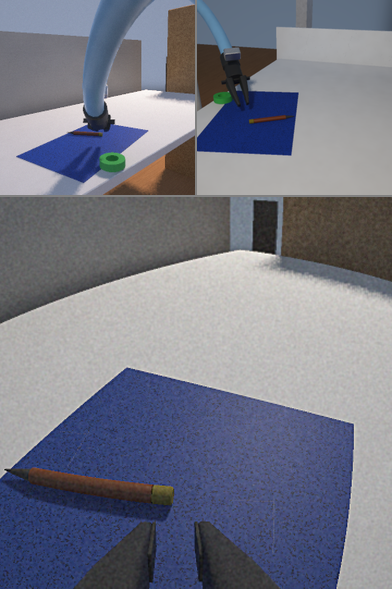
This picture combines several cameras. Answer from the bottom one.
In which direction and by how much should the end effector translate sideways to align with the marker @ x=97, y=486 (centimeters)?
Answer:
5.1 centimeters to the left.
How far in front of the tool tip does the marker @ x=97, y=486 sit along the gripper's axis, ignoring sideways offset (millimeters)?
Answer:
~58 millimeters.
